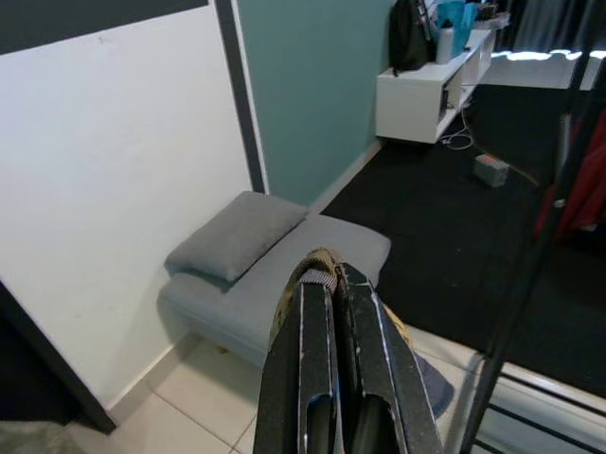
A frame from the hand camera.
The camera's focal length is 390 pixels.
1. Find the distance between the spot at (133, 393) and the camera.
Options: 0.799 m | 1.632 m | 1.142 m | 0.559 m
1.142 m
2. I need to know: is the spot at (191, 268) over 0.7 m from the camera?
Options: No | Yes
Yes
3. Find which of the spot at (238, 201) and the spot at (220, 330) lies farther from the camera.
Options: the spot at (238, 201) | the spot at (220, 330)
the spot at (238, 201)
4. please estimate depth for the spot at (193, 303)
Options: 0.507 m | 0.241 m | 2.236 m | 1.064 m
1.064 m
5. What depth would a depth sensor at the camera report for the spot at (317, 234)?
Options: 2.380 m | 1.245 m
1.245 m
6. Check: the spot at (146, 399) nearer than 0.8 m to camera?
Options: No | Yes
No
